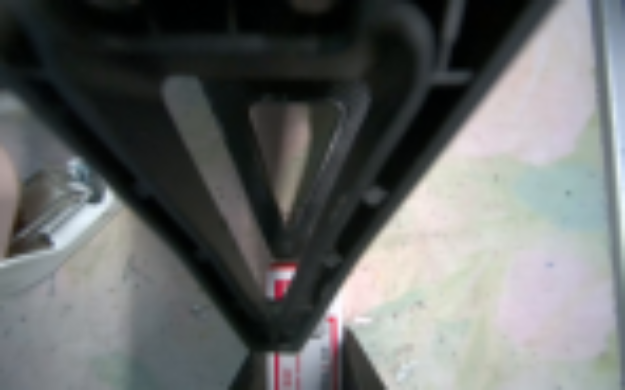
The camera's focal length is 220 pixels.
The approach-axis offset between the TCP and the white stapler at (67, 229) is 23 millimetres.
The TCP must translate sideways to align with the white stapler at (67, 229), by 103 millimetres left.
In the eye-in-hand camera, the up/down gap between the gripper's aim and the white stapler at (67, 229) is 38 millimetres up.
